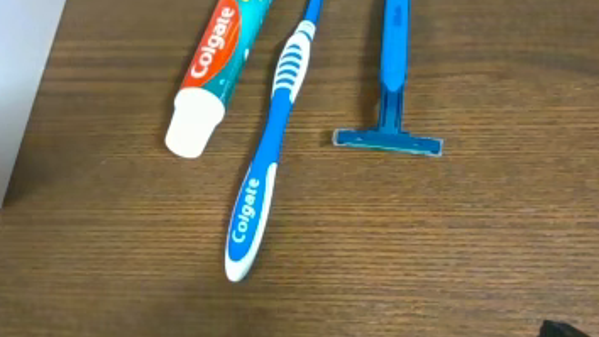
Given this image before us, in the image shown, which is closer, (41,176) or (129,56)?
(41,176)

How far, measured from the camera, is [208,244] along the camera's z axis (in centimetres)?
21.2

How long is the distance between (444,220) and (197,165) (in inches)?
4.01

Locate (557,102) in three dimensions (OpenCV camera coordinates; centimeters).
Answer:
(11.0, -2.9, 24.6)

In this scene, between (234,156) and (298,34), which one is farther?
(298,34)

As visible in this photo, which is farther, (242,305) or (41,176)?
(41,176)

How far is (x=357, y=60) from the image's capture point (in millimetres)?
261

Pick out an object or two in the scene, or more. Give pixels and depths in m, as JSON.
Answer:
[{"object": "tube", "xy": [222, 31], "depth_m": 0.248}, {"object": "razor", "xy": [391, 55], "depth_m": 0.242}, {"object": "toothbrush", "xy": [280, 107], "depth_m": 0.236}]

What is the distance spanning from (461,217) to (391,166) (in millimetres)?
33

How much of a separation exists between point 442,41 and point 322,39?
5.7 centimetres

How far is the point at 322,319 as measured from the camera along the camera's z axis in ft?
0.645

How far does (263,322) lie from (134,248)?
0.193ft

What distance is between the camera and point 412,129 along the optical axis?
0.786ft

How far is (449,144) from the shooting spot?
0.771ft

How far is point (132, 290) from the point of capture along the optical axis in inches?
7.97

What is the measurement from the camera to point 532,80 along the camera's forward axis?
0.253m

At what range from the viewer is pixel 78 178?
0.229 metres

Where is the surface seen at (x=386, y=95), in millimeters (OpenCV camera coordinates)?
(36, -30, 233)
